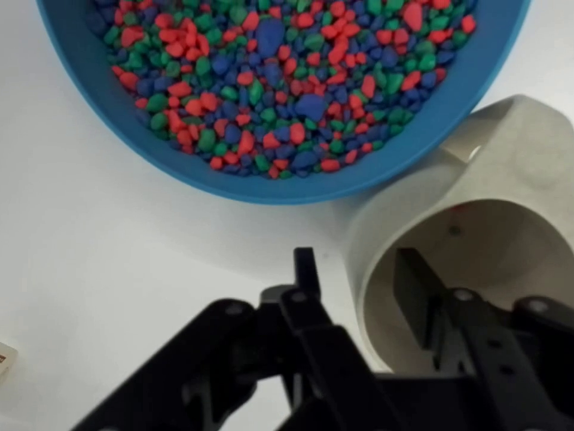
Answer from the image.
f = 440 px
What's the camera's distance to pixel (x=271, y=83)? Roughly is fine.
Answer: 0.18 metres
is the camera less than 0.1 metres away from the bowl located at (x=277, y=191)
Answer yes or no.
Answer: no
How far is pixel (x=495, y=407) from me, looking through this camera? Roughly is fine.
Answer: 0.08 metres
